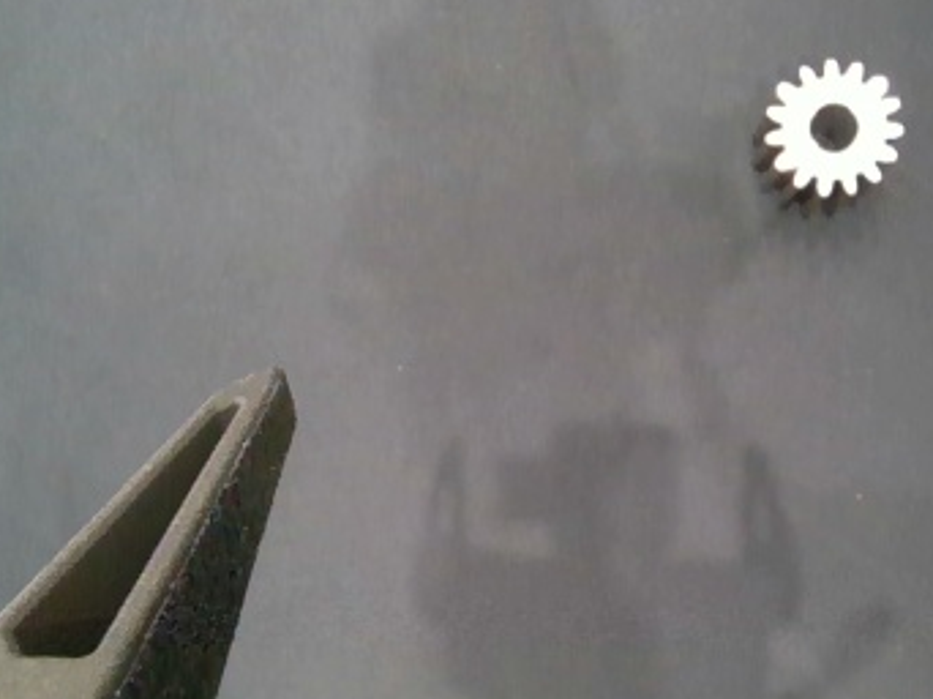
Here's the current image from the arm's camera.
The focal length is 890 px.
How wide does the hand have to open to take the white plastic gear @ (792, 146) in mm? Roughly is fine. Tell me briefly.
The real width of the white plastic gear @ (792, 146) is roughly 41 millimeters.
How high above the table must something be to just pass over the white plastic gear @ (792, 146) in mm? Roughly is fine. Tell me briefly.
The top of the white plastic gear @ (792, 146) is 25 millimeters above the table.
